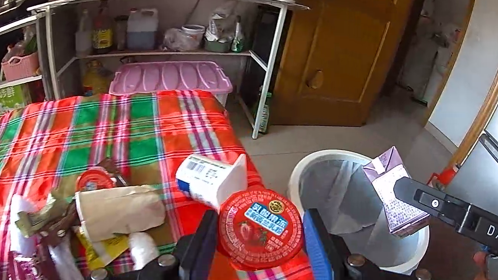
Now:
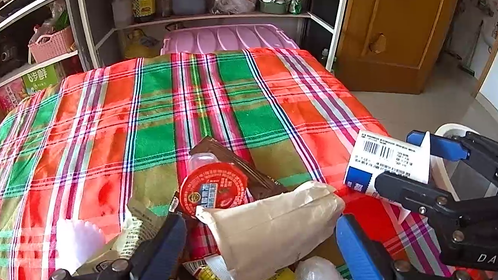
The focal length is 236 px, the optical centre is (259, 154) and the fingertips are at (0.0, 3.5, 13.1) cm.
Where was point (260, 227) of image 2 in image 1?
[99, 201]
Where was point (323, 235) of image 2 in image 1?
[149, 219]
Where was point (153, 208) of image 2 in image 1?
[67, 198]
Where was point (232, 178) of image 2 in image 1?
[104, 180]
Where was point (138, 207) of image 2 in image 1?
[56, 193]
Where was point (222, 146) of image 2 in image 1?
[113, 164]
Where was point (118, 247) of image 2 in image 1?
[40, 212]
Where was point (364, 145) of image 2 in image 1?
[187, 164]
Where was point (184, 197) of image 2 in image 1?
[78, 189]
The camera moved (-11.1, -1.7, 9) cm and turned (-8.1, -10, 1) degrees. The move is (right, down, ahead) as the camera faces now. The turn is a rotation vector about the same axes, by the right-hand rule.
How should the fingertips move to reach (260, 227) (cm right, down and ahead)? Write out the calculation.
In image 1: (99, 201)
Lens distortion: too large to triangulate
Depth ≈ 11.3 cm
Right of the camera = (x − centre x) × depth ÷ focal length = (260 − 259) × 11.3 ÷ 236 = 0.0 cm
Down from the camera = (y − centre y) × depth ÷ focal length = (227 − 154) × 11.3 ÷ 236 = 3.5 cm
Offset = (right, down, depth) − fingertips = (0.0, 3.5, 11.3) − (0.0, 3.5, 13.1) = (0.0, 0.0, -1.8) cm
Between the fingers? yes
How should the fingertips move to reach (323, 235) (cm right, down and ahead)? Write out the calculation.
In image 1: (149, 219)
Lens distortion: too large to triangulate
Depth ≈ 13.4 cm
Right of the camera ≈ 3.9 cm
Down from the camera ≈ 5.0 cm
Offset = (right, down, depth) − fingertips = (3.9, 5.0, 13.4) − (0.0, 3.5, 13.1) = (3.9, 1.5, 0.3) cm
Between the fingers? maybe
